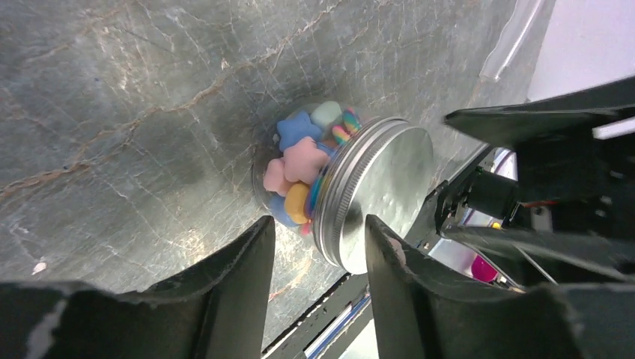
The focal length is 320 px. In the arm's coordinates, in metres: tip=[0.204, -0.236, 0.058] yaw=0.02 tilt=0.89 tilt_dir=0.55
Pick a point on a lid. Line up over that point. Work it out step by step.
Lid: at (382, 187)
Going straight down, the gripper lands at: (318, 220)
Error right in the picture ≈ 0.024 m
Error up in the picture ≈ 0.015 m
Picture right, in the arm's axes = (cos(yaw), sin(yaw)) = (cos(0.02), sin(0.02)) = (1.000, 0.020)
Picture up, in the arm's axes = (-sin(yaw), cos(yaw)) = (-0.020, 1.000)
Move = error right * picture right + error up * picture up = 0.024 * (1.000, 0.020) + 0.015 * (-0.020, 1.000) = (0.024, 0.015) m
Goal = tip + move = (0.204, -0.236) + (0.024, 0.015) = (0.228, -0.221) m
Length of the move = sqrt(0.024^2 + 0.015^2) = 0.028 m
Lined up to begin with (within 0.02 m)? 0.028 >= 0.02, so no
